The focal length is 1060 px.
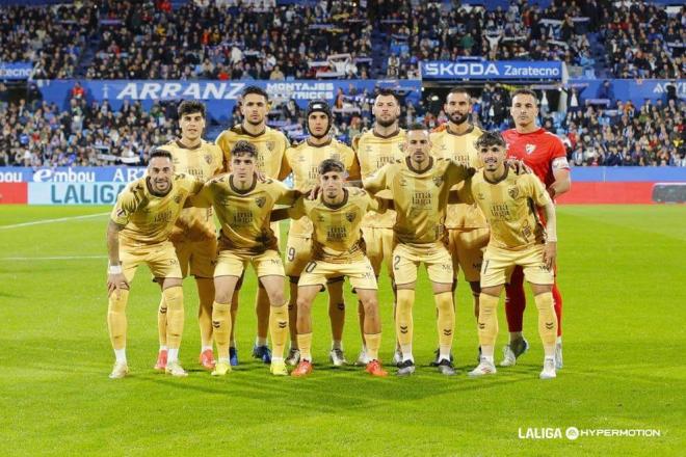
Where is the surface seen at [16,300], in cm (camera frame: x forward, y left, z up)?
(1366, 422, -93)

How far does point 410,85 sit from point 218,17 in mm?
9883

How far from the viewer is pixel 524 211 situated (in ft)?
29.1

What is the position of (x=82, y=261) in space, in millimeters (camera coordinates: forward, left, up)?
(18859, 4638, -583)

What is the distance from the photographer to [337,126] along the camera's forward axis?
40.6m

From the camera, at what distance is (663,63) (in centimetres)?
4319

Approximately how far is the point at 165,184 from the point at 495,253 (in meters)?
2.84

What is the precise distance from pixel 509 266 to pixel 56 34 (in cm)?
3987

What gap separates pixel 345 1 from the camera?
4709 centimetres

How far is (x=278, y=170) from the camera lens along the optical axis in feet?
33.0

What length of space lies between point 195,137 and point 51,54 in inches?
1440

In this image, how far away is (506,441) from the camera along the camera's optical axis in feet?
21.3

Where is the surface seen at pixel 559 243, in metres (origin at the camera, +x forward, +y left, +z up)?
(22.08, -4.52, -0.31)

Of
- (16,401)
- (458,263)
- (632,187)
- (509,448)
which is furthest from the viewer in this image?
(632,187)

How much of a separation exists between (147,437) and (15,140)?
35.2m

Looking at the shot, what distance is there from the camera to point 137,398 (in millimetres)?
7910

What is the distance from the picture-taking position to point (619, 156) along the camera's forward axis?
3806cm

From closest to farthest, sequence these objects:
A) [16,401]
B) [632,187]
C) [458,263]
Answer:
[16,401] < [458,263] < [632,187]

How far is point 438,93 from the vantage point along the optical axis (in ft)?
138

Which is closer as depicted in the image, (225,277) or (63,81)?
(225,277)

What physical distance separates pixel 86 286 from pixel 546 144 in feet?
26.8

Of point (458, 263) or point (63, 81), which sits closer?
point (458, 263)

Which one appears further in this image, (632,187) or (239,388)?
(632,187)
